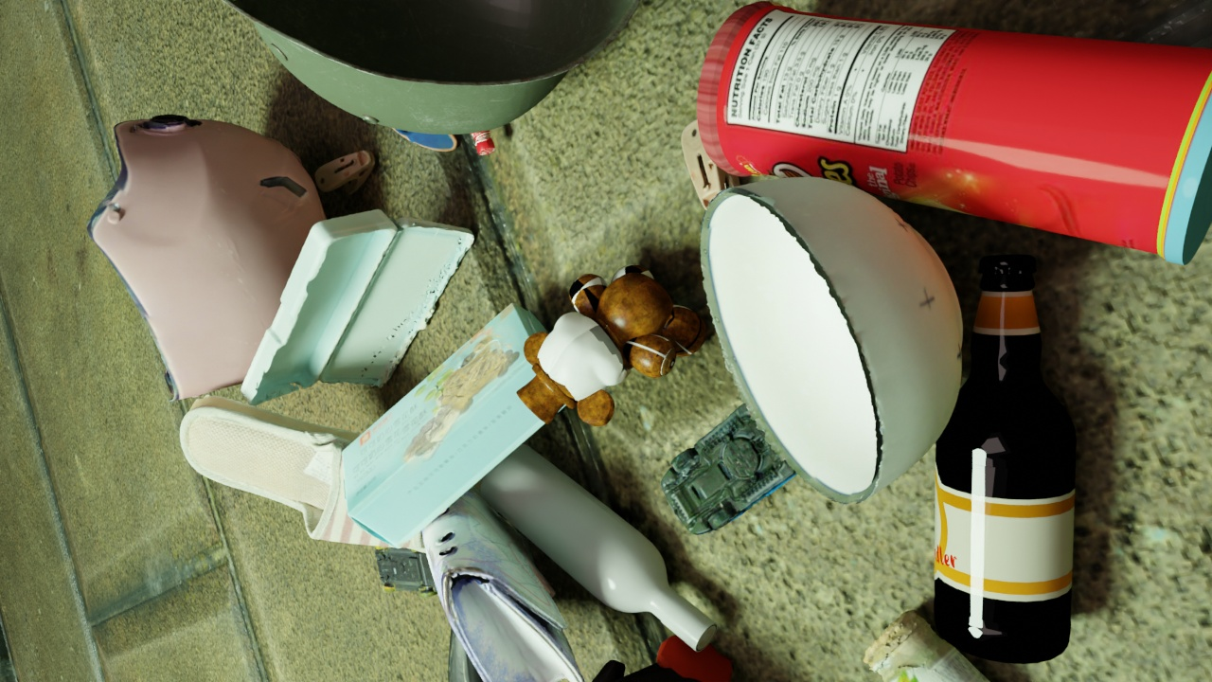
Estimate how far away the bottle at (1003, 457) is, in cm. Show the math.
Edge pixels: (1013, 253), (1003, 663)
Physical size ≈ 19.0 cm
Size in the image = √((1013 - 1003)² + (663 - 253)²) = 410 px
Focal length ≈ 870 px
Depth = focal length × physical size / size in the image = 870 × 19.0 / 410 = 40.3 cm
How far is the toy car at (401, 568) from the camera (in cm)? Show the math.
Edge pixels: (377, 571), (430, 571)
Physical size ≈ 4.7 cm
Size in the image = 430 - 377 = 53 px
Depth = focal length × physical size / size in the image = 870 × 4.7 / 53 = 77.2 cm
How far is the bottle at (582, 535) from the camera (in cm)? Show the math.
Edge pixels: (499, 463), (708, 644)
Physical size ≈ 19.0 cm
Size in the image = √((708 - 499)² + (644 - 463)²) = 276 px
Depth = focal length × physical size / size in the image = 870 × 19.0 / 276 = 59.9 cm
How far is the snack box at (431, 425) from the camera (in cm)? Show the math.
Edge pixels: (346, 499), (543, 328)
Physical size ≈ 18.1 cm
Size in the image = √((543 - 346)² + (499 - 328)²) = 261 px
Depth = focal length × physical size / size in the image = 870 × 18.1 / 261 = 60.3 cm
